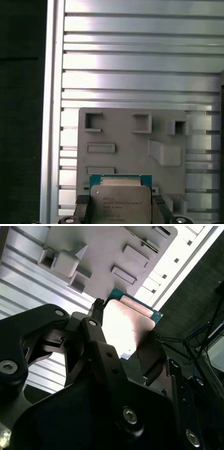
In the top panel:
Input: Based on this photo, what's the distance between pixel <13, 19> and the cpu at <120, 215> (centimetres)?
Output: 143.8
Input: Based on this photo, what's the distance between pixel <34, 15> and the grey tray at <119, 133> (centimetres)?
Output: 116.8
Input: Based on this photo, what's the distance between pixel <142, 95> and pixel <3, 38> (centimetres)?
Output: 117.4
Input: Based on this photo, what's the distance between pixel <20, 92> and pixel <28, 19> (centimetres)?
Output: 44.0
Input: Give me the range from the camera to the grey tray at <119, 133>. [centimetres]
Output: 43.5
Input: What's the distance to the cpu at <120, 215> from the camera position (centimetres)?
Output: 14.9
